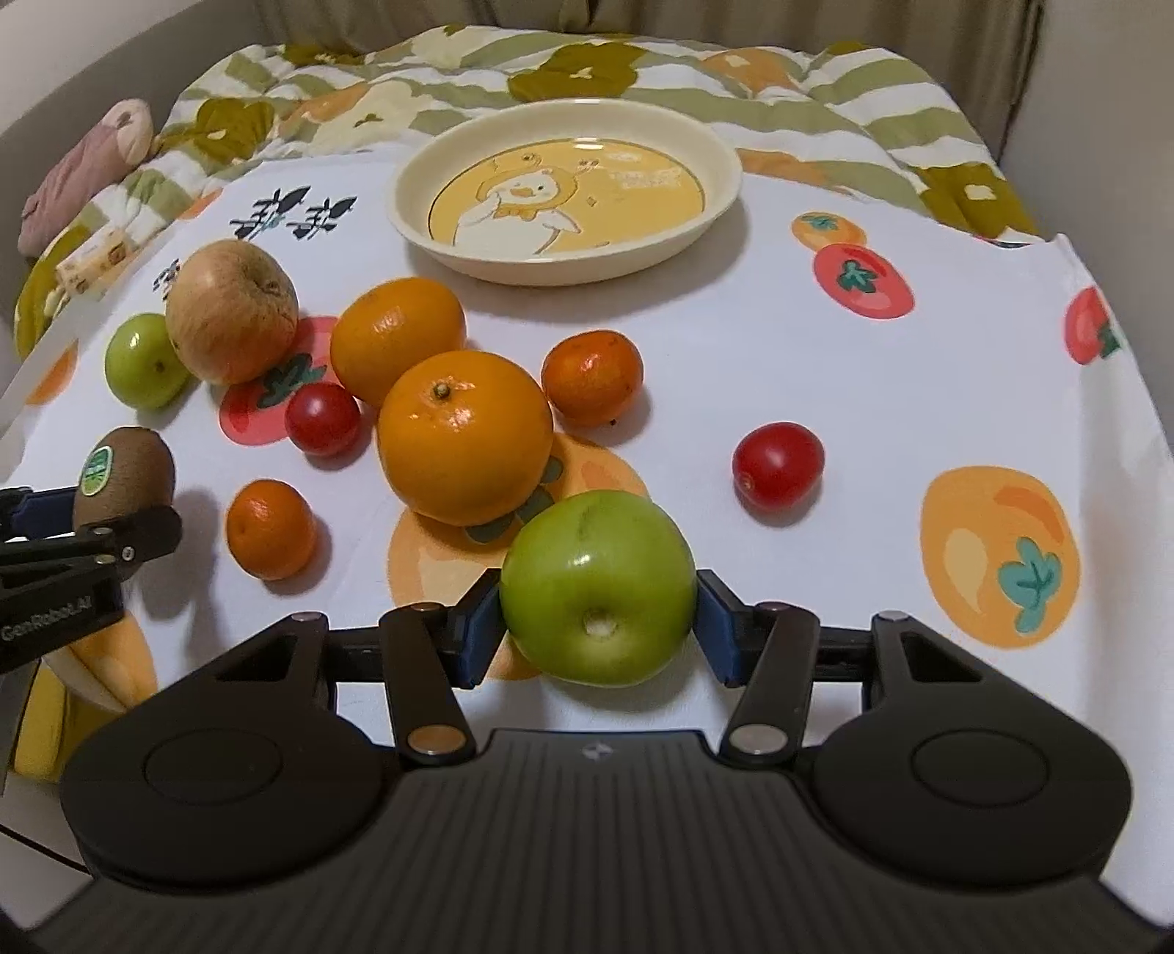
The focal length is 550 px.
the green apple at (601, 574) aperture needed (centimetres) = 4
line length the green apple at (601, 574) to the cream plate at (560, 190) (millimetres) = 263
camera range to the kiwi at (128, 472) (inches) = 6
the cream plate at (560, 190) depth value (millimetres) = 301
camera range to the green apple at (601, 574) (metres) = 0.11
